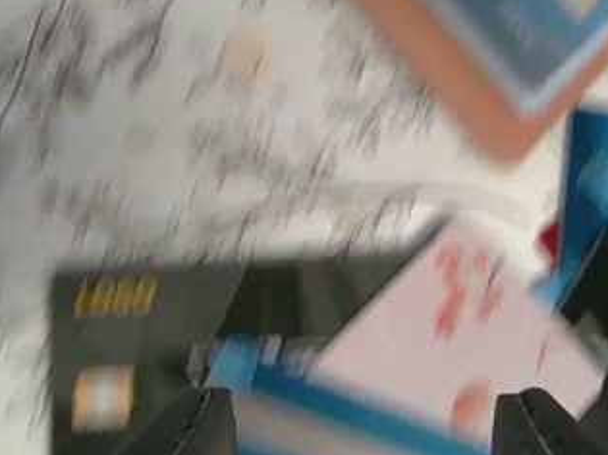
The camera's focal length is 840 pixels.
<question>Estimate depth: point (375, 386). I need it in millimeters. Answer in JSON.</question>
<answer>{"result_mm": 189}</answer>
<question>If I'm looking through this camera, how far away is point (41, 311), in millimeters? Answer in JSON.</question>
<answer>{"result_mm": 177}</answer>
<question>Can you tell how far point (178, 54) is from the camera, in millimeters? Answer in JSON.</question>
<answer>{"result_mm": 181}</answer>
